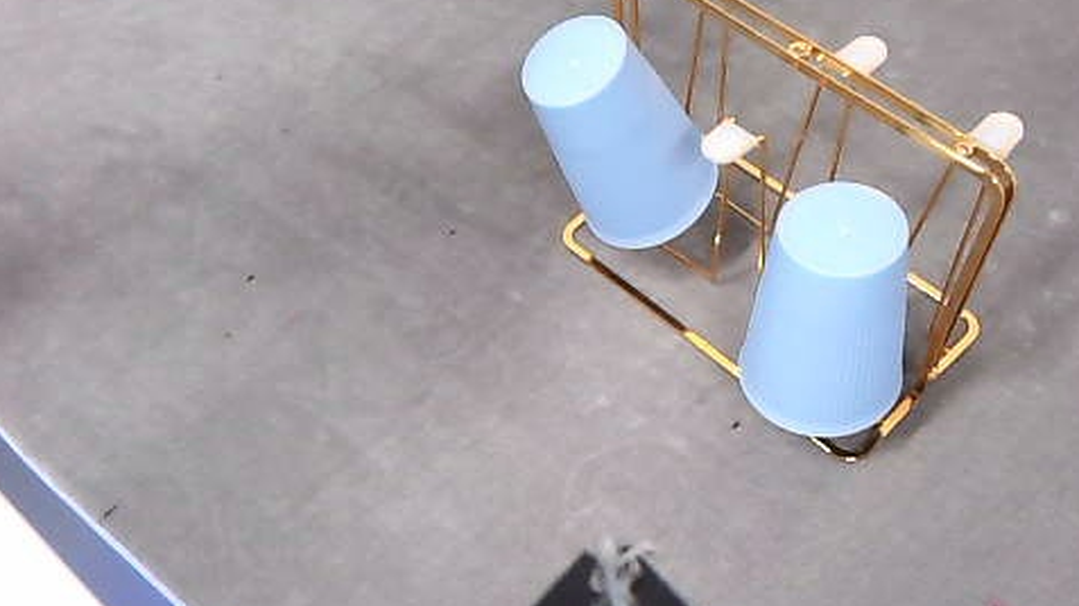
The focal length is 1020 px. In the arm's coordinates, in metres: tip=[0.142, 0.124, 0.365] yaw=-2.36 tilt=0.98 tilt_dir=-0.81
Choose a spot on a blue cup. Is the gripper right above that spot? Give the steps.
Blue cup: at (625, 143)
Going straight down, the gripper lands: below the image
Error right in the image ≈ 0.009 m
Error up in the image ≈ 0.295 m
Image right, in the arm's axes = (cos(yaw), sin(yaw)) = (cos(-2.36), sin(-2.36)) = (-0.710, -0.704)
Image up, in the arm's axes = (-sin(yaw), cos(yaw)) = (0.704, -0.710)
Move = error right × image right + error up × image up = 0.009 × (-0.710, -0.704) + 0.295 × (0.704, -0.710) = (0.201, -0.216) m
Target = tip + move = (0.142, 0.124) + (0.201, -0.216) = (0.343, -0.092) m
Length of the move = √(0.201² + (-0.216)²) = 0.295 m
Lined up (within 0.02 m)? 0.295 ≥ 0.02, so no
